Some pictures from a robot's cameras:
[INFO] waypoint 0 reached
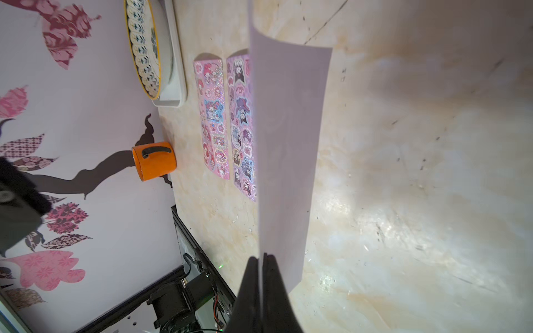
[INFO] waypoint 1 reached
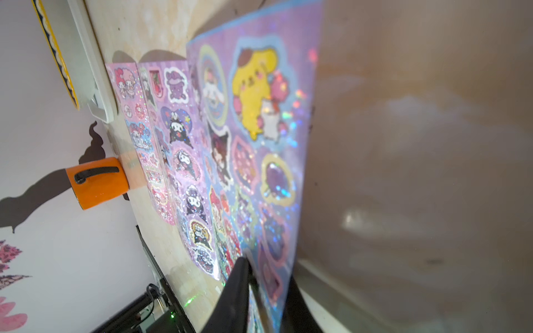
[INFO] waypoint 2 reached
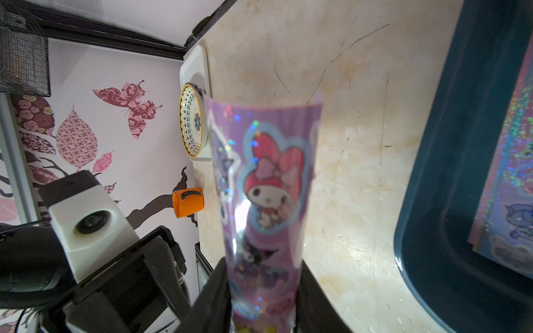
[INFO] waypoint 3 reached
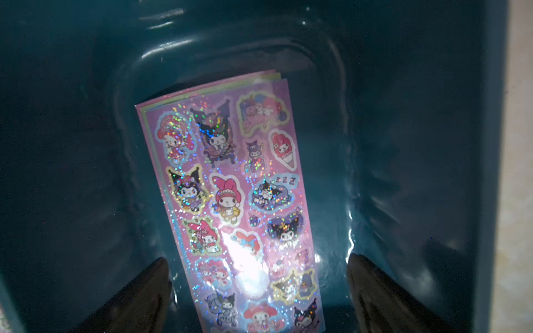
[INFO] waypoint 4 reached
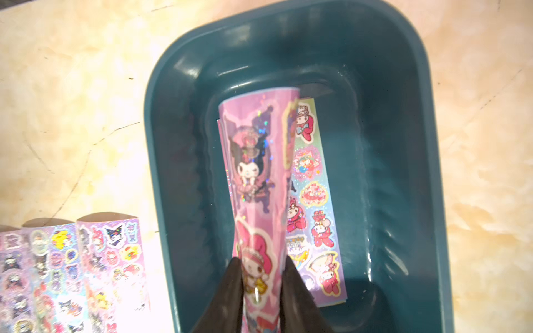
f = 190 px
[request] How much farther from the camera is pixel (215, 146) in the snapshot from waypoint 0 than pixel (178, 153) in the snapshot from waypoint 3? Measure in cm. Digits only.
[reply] 18.8
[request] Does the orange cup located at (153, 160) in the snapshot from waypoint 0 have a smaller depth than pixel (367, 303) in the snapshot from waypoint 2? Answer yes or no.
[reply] no
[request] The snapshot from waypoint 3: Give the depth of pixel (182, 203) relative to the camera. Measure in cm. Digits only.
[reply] 12.6
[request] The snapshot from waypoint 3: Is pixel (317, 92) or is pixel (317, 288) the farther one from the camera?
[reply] pixel (317, 288)
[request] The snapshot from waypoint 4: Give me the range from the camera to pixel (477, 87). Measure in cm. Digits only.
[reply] 14.0
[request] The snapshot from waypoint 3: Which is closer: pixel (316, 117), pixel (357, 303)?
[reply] pixel (357, 303)
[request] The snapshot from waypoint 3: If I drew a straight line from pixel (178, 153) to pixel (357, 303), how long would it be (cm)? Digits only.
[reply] 12.4
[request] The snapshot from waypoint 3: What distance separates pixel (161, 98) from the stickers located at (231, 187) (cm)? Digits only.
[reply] 6.6
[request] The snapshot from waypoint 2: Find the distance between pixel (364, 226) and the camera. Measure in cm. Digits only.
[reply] 22.2
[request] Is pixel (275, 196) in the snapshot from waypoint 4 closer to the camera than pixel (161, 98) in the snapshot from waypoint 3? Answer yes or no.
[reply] yes
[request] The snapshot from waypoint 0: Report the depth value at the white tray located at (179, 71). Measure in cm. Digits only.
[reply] 33.2
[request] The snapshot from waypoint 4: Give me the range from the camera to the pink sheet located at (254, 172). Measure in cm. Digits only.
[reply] 6.4
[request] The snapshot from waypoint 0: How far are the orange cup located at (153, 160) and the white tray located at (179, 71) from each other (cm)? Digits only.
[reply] 23.3
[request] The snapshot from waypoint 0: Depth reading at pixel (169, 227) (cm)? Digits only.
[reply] 72.1
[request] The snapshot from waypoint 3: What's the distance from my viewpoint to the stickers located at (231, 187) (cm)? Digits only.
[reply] 12.2
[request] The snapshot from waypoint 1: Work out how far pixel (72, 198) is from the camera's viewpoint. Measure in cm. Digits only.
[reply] 47.7
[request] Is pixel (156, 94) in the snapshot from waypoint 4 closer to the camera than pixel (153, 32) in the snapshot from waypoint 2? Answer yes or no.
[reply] yes
